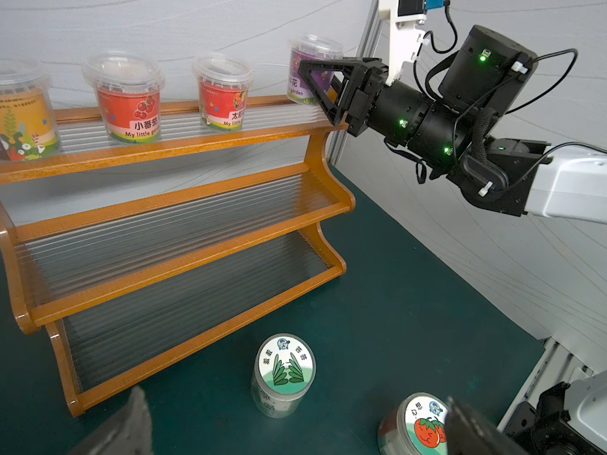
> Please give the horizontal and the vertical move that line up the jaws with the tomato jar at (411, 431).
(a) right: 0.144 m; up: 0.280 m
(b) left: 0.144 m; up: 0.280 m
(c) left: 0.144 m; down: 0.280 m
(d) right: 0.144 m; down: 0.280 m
(d) right: 0.144 m; down: 0.280 m
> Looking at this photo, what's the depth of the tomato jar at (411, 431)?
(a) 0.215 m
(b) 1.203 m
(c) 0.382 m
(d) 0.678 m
(c) 0.382 m
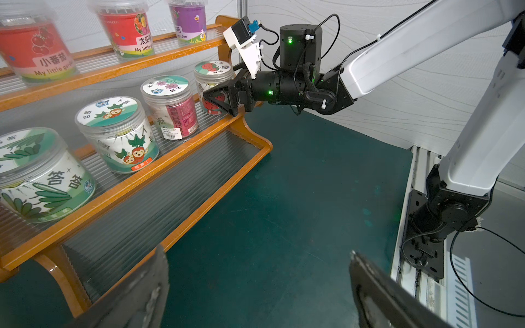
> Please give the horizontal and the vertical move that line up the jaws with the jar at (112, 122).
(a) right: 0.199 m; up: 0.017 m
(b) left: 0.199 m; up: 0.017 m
(b) left: 0.199 m; up: 0.017 m
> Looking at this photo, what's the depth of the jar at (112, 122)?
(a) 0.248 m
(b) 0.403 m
(a) 0.248 m
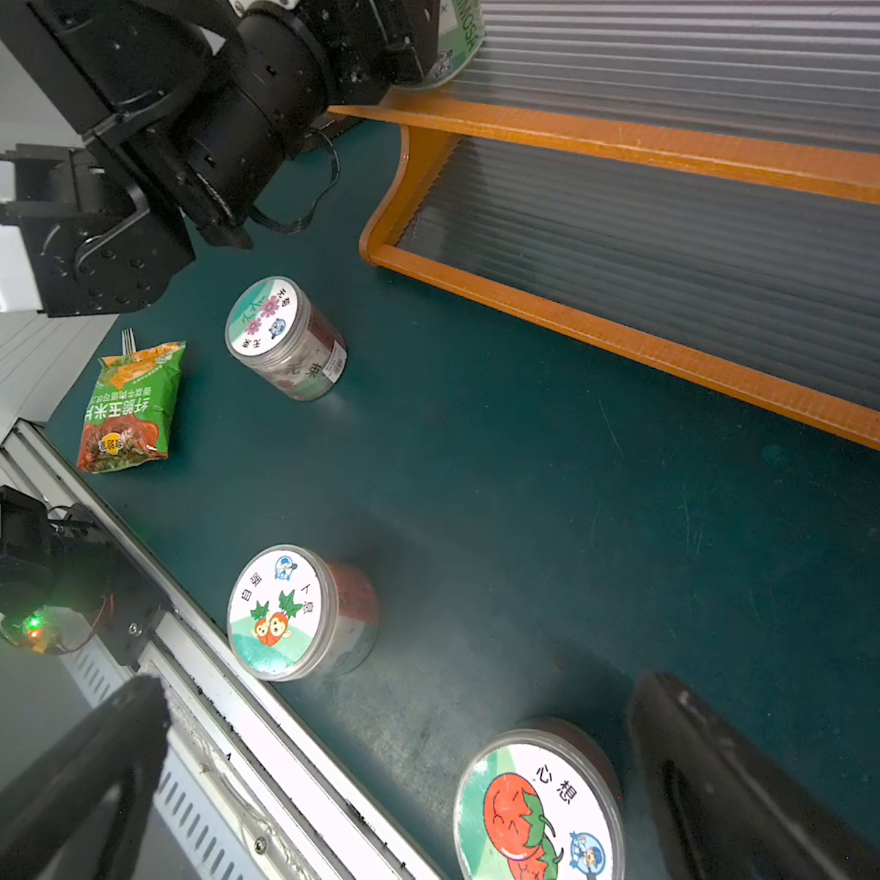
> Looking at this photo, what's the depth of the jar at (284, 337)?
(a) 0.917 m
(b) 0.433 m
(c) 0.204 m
(b) 0.433 m
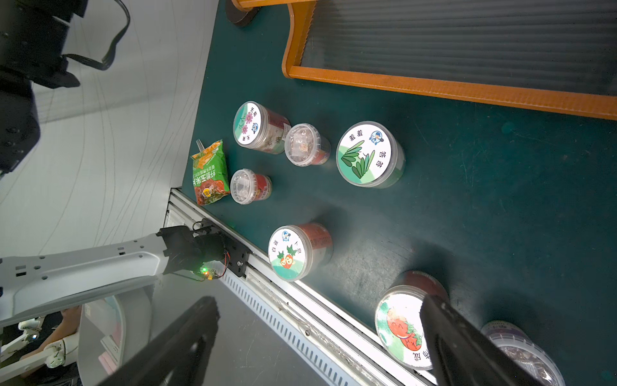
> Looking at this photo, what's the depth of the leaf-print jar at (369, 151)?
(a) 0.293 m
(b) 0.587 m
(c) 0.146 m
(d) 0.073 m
(a) 0.293 m
